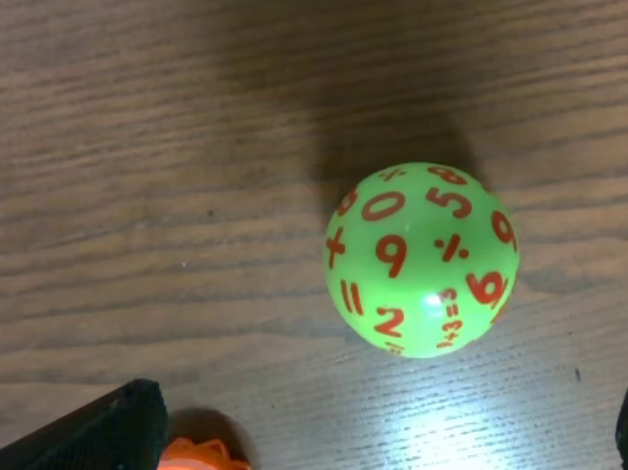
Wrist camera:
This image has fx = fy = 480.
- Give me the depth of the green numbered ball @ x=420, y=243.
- I'd say 5.3 inches.
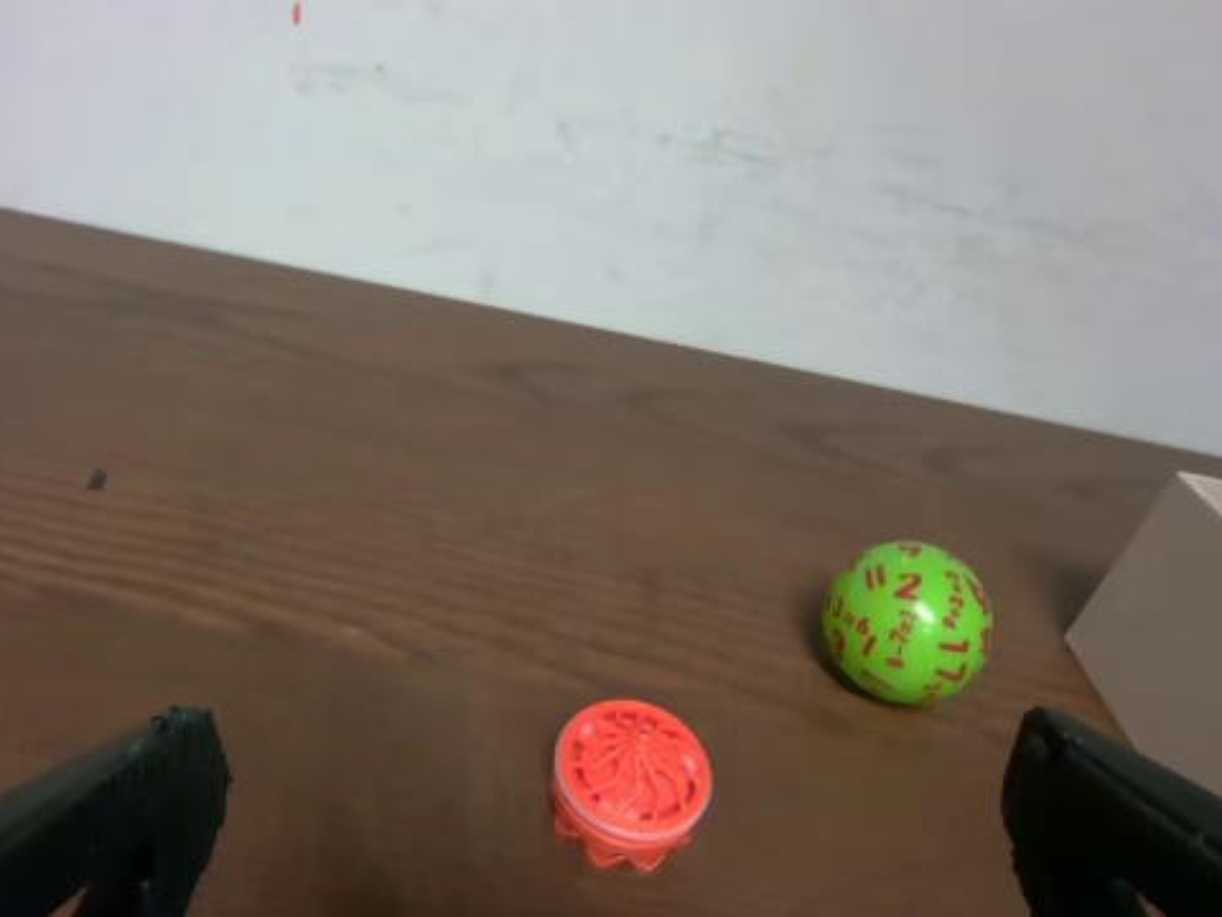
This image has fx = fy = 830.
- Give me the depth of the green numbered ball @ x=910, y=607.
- I'd say 12.4 inches.
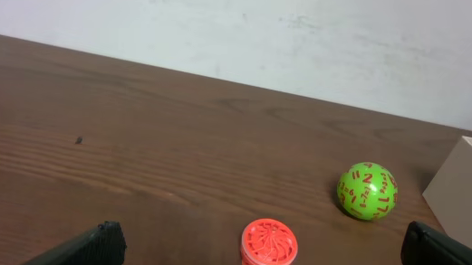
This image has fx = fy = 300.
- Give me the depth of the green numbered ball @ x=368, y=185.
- I'd say 12.4 inches.
